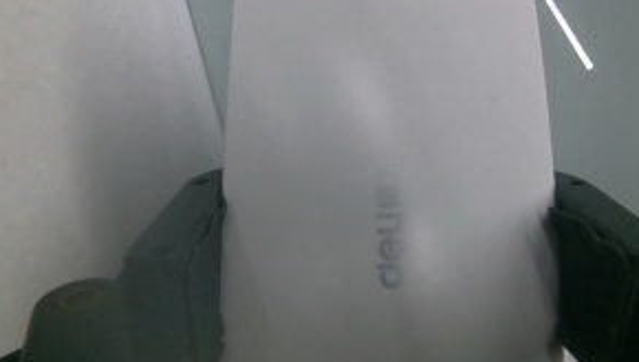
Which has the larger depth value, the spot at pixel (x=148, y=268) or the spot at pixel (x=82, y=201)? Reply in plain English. The spot at pixel (x=82, y=201) is farther.
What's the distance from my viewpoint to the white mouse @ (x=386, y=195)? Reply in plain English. 7.6cm.
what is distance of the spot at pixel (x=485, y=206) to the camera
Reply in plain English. Maybe 7.6cm.
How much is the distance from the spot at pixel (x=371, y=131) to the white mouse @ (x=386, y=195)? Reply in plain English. approx 1.1cm
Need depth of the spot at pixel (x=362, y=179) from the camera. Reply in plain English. Roughly 7.7cm.
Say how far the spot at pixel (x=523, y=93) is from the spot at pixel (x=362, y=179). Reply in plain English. Around 3.3cm.
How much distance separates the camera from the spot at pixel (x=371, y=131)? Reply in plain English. Depth: 7.9cm.
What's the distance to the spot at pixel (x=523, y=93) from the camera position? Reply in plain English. It's roughly 8.2cm from the lens.
